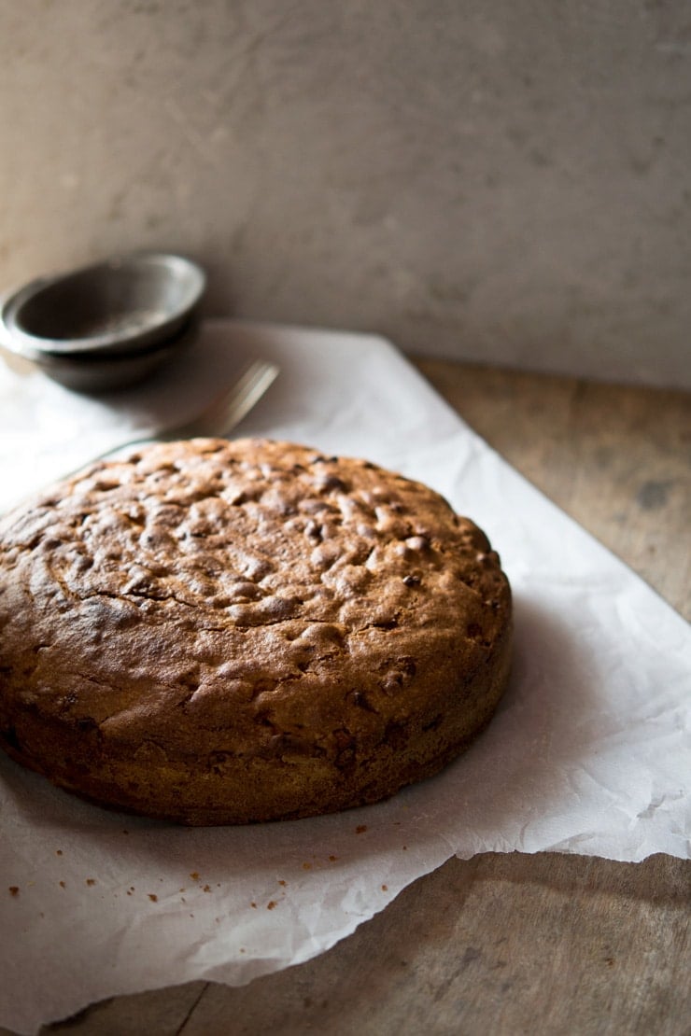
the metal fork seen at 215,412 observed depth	30.3 inches
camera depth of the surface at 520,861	22.5 inches
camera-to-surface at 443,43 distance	29.2 inches
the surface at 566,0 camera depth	28.1 inches
